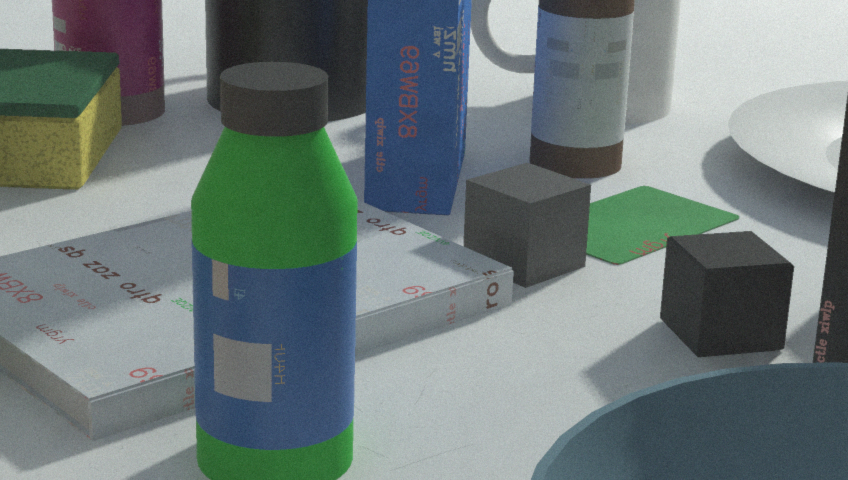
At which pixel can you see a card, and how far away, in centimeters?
[646, 223], 69.2 centimeters

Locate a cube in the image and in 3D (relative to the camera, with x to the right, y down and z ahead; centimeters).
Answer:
(726, 293), at (10.5, 1.9, 56.2)

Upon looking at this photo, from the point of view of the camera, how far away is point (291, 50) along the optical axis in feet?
2.626

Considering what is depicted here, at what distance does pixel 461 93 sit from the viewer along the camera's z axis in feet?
2.360

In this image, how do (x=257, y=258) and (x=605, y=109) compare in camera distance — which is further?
(x=605, y=109)

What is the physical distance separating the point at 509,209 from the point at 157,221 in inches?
5.47

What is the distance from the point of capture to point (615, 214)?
702 millimetres

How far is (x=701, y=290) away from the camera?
56.0 centimetres

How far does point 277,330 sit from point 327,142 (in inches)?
2.15

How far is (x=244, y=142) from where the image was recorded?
44.5 centimetres

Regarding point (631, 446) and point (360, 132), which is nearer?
point (631, 446)

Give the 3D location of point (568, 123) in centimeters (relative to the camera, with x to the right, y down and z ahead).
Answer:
(6.6, -5.3, 73.9)

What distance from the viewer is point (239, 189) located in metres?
0.444

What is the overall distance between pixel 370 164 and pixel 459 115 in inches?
2.01

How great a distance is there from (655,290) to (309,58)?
255 mm

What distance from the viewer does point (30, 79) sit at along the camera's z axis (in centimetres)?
73.2

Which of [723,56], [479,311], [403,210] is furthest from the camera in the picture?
[723,56]

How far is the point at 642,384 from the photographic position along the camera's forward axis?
0.548 meters

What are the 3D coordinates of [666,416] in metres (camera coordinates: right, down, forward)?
(0.066, 0.048, 0.439)
